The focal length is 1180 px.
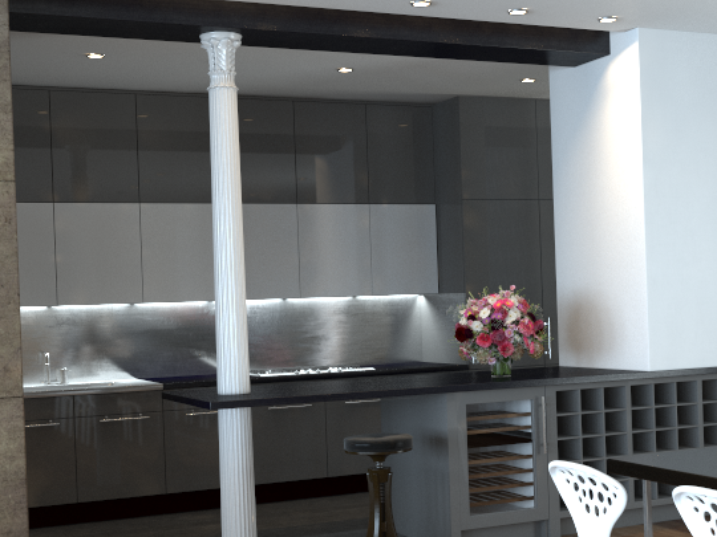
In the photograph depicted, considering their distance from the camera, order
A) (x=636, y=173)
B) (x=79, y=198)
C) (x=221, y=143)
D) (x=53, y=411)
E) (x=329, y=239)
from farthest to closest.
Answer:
(x=329, y=239) > (x=79, y=198) > (x=53, y=411) > (x=636, y=173) > (x=221, y=143)

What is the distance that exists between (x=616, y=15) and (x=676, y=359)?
6.81 feet

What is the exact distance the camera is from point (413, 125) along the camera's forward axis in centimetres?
941

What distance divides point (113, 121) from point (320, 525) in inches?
127

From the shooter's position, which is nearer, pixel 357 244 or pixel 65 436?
pixel 65 436

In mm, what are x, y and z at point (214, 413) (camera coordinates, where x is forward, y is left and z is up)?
(8198, 1000, -1008)

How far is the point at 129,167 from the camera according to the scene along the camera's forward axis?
27.9 ft

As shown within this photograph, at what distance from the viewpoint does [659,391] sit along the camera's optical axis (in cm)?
724

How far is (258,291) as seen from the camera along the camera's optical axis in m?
8.84

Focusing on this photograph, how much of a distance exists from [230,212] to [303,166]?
2.66 meters

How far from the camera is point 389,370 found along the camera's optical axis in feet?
28.7

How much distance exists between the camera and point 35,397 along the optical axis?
775cm

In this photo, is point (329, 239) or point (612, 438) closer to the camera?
point (612, 438)

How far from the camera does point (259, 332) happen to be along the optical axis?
30.3 feet

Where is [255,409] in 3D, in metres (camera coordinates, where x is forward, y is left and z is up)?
(8.35, 0.73, -1.00)

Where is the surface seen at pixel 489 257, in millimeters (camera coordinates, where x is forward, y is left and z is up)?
(9162, -1021, 82)

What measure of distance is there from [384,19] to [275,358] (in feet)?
11.2

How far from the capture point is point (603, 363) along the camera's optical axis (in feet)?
24.3

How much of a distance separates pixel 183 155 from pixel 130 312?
1235 mm

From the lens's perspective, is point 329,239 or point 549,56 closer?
point 549,56

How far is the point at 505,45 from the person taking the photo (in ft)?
23.0

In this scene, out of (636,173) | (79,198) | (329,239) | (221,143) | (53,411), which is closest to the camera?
(221,143)

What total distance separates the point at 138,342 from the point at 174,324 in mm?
305
